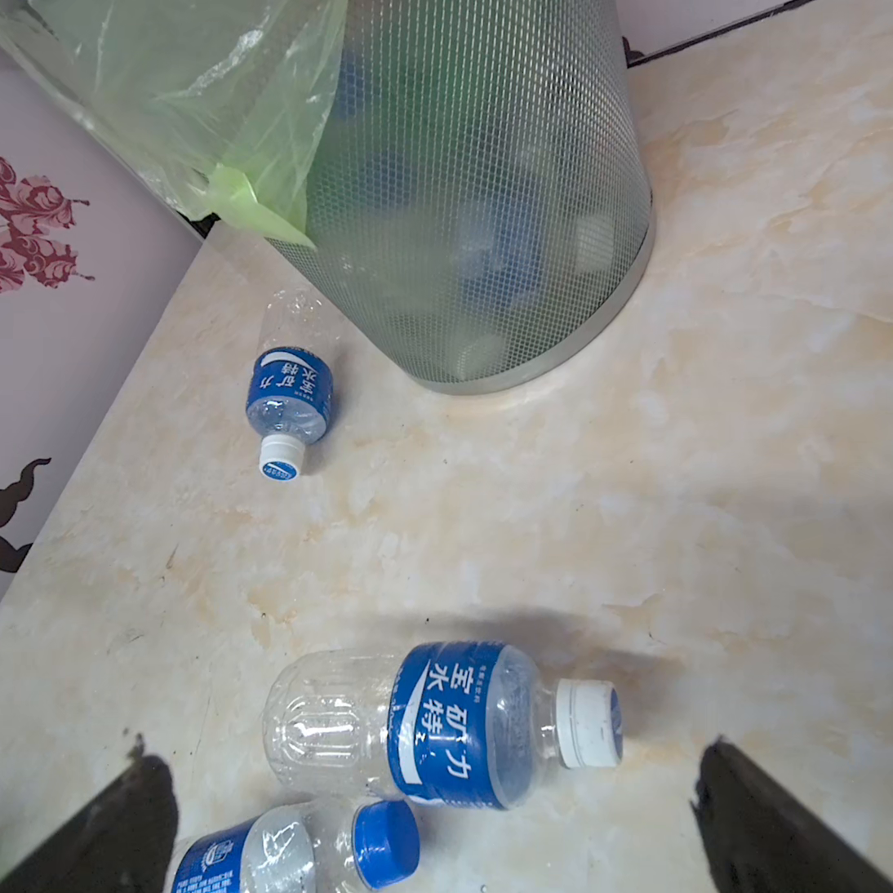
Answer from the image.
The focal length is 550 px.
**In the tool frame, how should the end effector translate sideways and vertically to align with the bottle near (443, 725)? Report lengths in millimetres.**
6 to the right and 98 down

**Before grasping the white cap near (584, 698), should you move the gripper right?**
Yep.

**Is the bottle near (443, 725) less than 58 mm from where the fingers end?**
Nope.

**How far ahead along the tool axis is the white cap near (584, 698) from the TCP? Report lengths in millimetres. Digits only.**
92

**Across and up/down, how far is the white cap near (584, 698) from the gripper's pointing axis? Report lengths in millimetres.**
61 to the right and 87 down

